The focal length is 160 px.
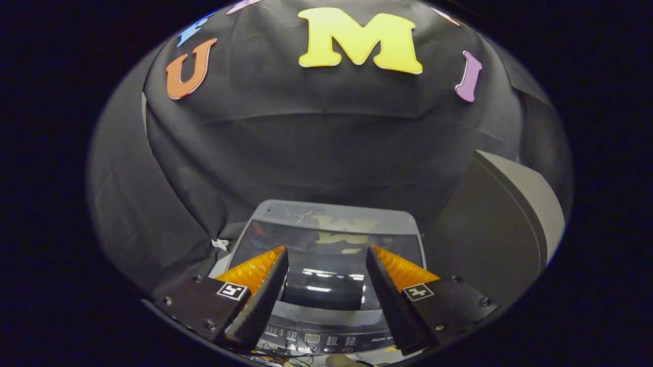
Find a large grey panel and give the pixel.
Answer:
[510, 224]

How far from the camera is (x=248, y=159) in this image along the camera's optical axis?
566 mm

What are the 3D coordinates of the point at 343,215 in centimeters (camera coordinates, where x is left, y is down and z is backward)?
(-2.1, 6.1, -28.9)

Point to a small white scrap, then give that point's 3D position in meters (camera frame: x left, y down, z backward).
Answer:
[220, 244], at (0.791, 0.486, -0.903)

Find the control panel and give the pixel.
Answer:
[314, 339]

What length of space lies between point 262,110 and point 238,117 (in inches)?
3.83

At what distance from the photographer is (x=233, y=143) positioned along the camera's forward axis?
1.683ft

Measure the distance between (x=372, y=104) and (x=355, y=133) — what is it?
0.411ft

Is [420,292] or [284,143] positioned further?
[284,143]

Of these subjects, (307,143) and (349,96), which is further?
(307,143)

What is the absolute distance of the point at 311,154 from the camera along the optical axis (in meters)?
0.556

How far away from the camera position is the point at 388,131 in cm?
49.1

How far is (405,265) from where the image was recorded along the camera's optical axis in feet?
0.359

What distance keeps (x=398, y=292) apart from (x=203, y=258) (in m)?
1.302

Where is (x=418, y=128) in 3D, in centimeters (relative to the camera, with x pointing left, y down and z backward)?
(-29.9, -22.4, -47.6)

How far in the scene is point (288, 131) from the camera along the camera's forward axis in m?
0.493

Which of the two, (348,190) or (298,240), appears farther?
(348,190)

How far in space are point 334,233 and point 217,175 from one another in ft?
2.122

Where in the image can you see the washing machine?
(326, 306)

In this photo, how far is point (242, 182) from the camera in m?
0.652

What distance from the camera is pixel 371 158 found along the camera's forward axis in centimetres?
56.9
